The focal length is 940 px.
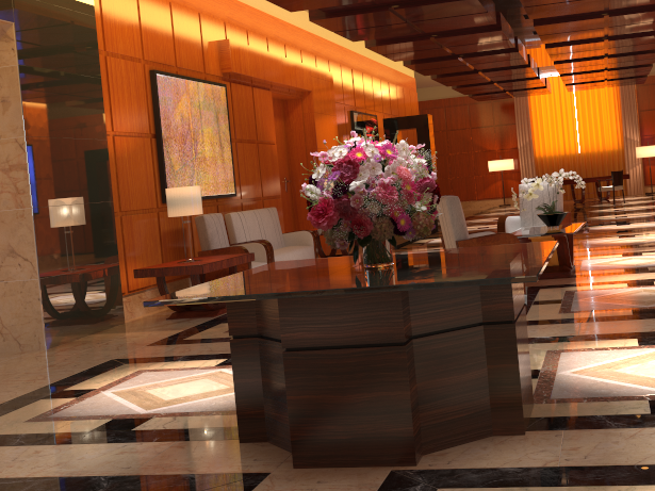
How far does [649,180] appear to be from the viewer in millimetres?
29523

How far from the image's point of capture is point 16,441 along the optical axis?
495cm

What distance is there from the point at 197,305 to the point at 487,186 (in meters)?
22.7

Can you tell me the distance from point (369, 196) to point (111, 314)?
216 inches

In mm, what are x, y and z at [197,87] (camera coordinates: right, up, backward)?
(-1552, 1890, -11348)

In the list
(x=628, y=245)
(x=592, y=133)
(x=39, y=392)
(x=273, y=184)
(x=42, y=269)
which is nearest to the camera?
(x=39, y=392)

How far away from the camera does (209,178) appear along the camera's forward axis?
11501 mm

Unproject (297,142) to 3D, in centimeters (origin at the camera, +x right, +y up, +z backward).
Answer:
(-49, 171, -1556)

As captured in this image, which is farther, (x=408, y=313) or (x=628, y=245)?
(x=628, y=245)

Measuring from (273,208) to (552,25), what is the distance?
16.8ft

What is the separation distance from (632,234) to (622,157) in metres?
16.5

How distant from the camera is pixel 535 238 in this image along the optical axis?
925cm

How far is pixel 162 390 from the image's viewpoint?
5.88m

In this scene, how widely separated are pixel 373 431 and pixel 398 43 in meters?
11.5

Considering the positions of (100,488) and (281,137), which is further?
(281,137)

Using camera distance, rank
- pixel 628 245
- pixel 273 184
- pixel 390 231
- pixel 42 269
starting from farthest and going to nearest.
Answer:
pixel 273 184 → pixel 628 245 → pixel 42 269 → pixel 390 231

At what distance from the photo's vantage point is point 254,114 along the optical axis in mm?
13240

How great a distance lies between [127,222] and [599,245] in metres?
6.57

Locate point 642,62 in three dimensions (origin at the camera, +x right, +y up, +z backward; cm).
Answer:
(703, 408, -2051)

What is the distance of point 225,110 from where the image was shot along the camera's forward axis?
39.8 feet

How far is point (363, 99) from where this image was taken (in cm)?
1930

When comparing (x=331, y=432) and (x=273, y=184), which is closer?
(x=331, y=432)

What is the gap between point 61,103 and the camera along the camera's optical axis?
8532mm
